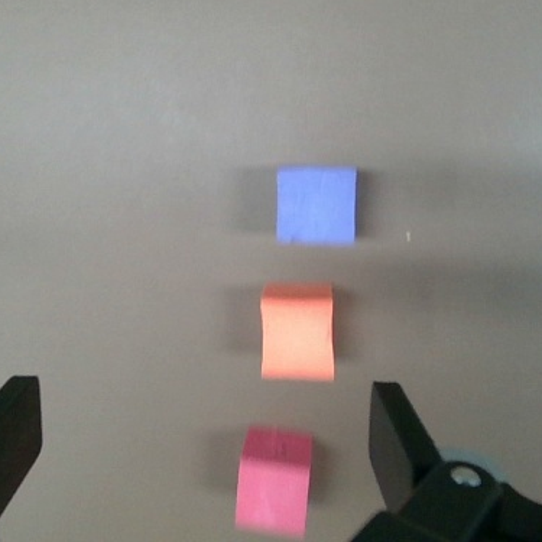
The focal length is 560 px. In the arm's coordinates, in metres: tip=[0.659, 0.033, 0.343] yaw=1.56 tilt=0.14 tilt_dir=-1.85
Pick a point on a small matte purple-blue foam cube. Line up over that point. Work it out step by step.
Small matte purple-blue foam cube: pixel (315, 213)
Where the gripper would land: (282, 249)
Error right in the picture ≈ 0.031 m
Error up in the picture ≈ 0.037 m
Picture right, in the arm's axes = (cos(yaw), sin(yaw)) = (cos(1.56), sin(1.56)) = (0.011, 1.000)
Picture up, in the arm's axes = (-sin(yaw), cos(yaw)) = (-1.000, 0.011)
Move = error right × picture right + error up × picture up = 0.031 × (0.011, 1.000) + 0.037 × (-1.000, 0.011) = (-0.037, 0.031) m
Target = tip + move = (0.659, 0.033) + (-0.037, 0.031) = (0.622, 0.064) m
Length of the move = √((-0.037)² + 0.031²) = 0.048 m
Already lined up (within 0.02 m)? 0.048 ≥ 0.02, so no
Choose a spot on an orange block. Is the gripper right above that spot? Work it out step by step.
Orange block: pixel (297, 310)
Where the gripper would land: (282, 249)
Error right in the picture ≈ 0.014 m
Error up in the picture ≈ -0.041 m
Picture right, in the arm's axes = (cos(yaw), sin(yaw)) = (cos(1.56), sin(1.56)) = (0.011, 1.000)
Picture up, in the arm's axes = (-sin(yaw), cos(yaw)) = (-1.000, 0.011)
Move = error right × picture right + error up × picture up = 0.014 × (0.011, 1.000) + (-0.041) × (-1.000, 0.011) = (0.041, 0.014) m
Target = tip + move = (0.659, 0.033) + (0.041, 0.014) = (0.700, 0.047) m
Length of the move = √(0.041² + 0.014²) = 0.043 m
Lined up (within 0.02 m)? 0.043 ≥ 0.02, so no
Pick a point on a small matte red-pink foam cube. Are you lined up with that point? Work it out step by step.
Small matte red-pink foam cube: pixel (273, 477)
Where the gripper would land: (282, 249)
Error right in the picture ≈ -0.007 m
Error up in the picture ≈ -0.186 m
Picture right, in the arm's axes = (cos(yaw), sin(yaw)) = (cos(1.56), sin(1.56)) = (0.011, 1.000)
Picture up, in the arm's axes = (-sin(yaw), cos(yaw)) = (-1.000, 0.011)
Move = error right × picture right + error up × picture up = -0.007 × (0.011, 1.000) + (-0.186) × (-1.000, 0.011) = (0.186, -0.009) m
Target = tip + move = (0.659, 0.033) + (0.186, -0.009) = (0.845, 0.024) m
Length of the move = √(0.186² + (-0.009)²) = 0.186 m
Lined up (within 0.02 m)? 0.186 ≥ 0.02, so no
